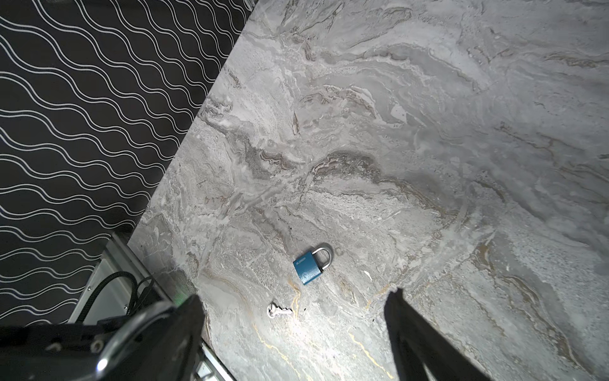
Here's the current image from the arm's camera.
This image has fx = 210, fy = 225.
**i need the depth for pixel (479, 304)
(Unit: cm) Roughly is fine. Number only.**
25

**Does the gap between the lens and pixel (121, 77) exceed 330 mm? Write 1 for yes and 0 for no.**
1

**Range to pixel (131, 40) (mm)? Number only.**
454

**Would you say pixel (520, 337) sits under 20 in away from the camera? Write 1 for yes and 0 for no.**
1

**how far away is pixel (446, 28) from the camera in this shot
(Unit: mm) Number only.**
359

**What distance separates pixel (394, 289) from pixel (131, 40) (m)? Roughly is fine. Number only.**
0.66

